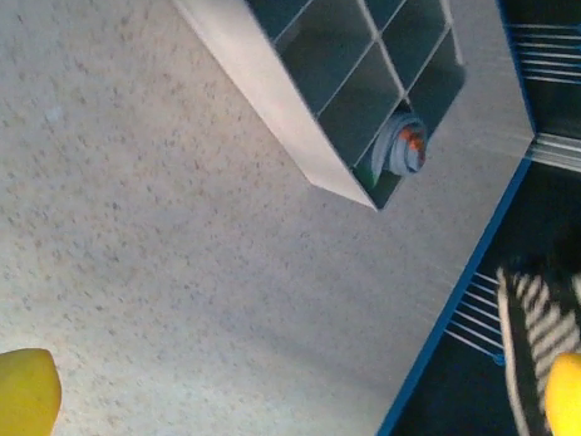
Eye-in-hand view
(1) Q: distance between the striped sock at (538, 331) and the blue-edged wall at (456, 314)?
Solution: It comes to 0.644 metres.
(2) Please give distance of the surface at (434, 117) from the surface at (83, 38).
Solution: That's roughly 0.288 metres.
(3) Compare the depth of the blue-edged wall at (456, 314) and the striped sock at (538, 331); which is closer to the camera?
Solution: The striped sock is nearer.
